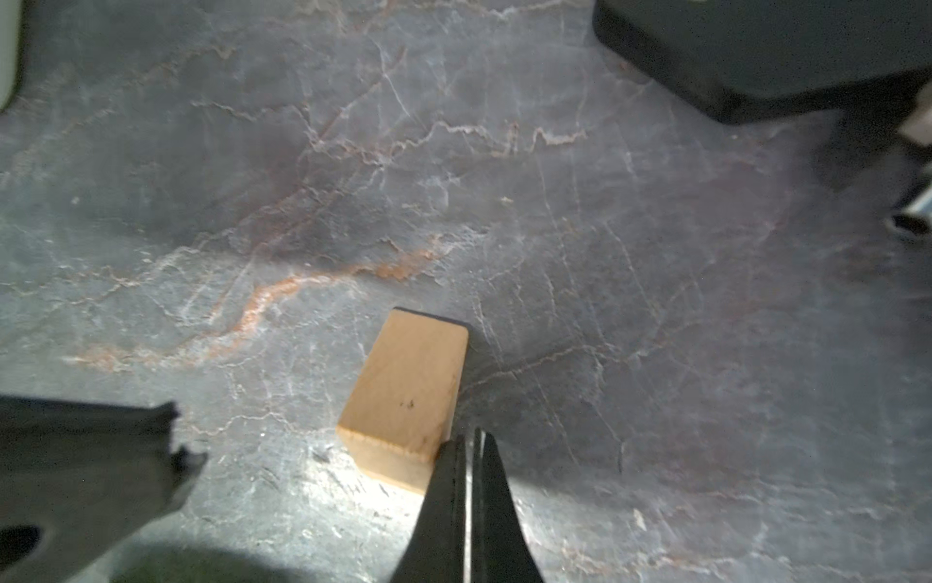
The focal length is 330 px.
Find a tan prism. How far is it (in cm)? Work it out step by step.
Location: (408, 389)
Endpoints: (359, 375), (453, 417)
Size in the image = √((453 - 359)² + (417 - 375)²) = 103 px
Physical size ≈ 3.1 cm
Distance = focal length · physical size / size in the image = 330 · 3.1 / 103 = 9.9 cm
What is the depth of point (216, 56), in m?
0.13
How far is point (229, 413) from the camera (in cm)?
13.1
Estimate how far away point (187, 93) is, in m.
0.14
